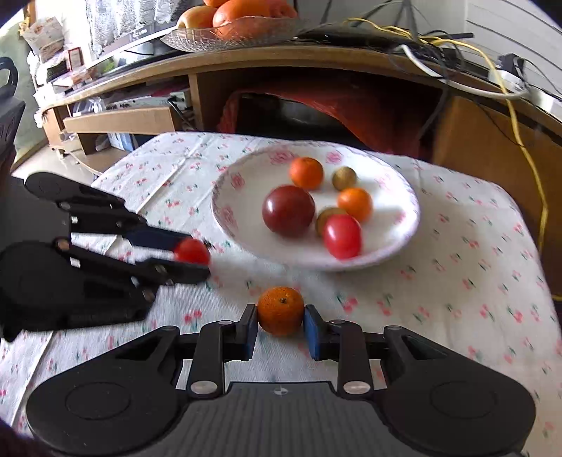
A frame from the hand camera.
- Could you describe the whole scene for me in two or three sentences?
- A table is covered with a white cloth dotted with pink flowers, and a white bowl holding red, orange and brownish round objects sits on it. In the foreground, black gripper fingers hold a small orange ball-like object, while another black gripper on the left holds a reddish one. Behind the table is a wooden piece of furniture with a basket of orange round items and some loose cables on top.
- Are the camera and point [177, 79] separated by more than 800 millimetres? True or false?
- false
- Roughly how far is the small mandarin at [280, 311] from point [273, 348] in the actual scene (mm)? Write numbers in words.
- thirty-seven millimetres
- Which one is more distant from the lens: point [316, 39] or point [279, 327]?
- point [316, 39]
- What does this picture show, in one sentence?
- A black robotic gripper is holding a small orange fruit-like object above a patterned tablecloth, with a bowl of similar round objects behind it.
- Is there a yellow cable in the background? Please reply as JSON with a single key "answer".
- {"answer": "yes"}
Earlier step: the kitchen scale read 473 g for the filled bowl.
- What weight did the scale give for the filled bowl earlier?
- The scale read 473 g for the filled bowl.
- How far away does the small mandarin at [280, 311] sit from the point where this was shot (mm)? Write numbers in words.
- one hundred thirty-five millimetres
